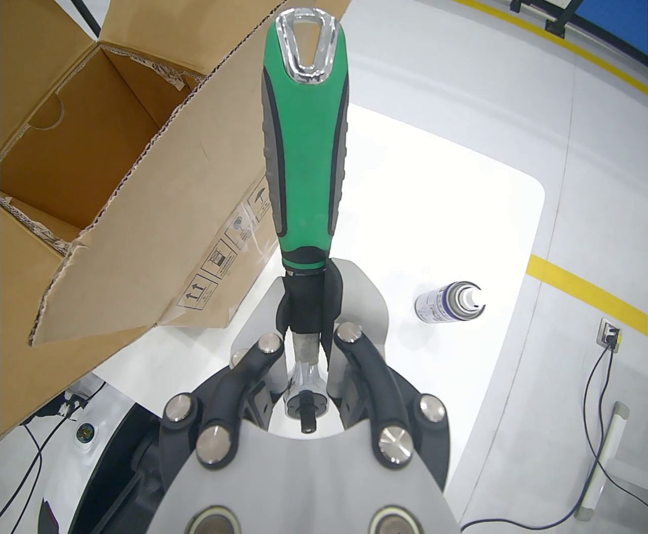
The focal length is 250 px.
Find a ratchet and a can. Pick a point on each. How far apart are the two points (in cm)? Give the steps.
Ratchet: at (307, 151), depth ≈ 8.0 cm
Can: at (448, 303), depth ≈ 26.6 cm
Gap across the image ≈ 16.7 cm
Depth gap = 26.6 - 8.0 = 18.6 cm
Distance = √(gap across the image² + depth gap²) = √(16.7² + 18.6²) = 25.0 cm
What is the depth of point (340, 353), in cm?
8.2
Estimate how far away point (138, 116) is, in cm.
37.4
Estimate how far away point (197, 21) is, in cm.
24.1
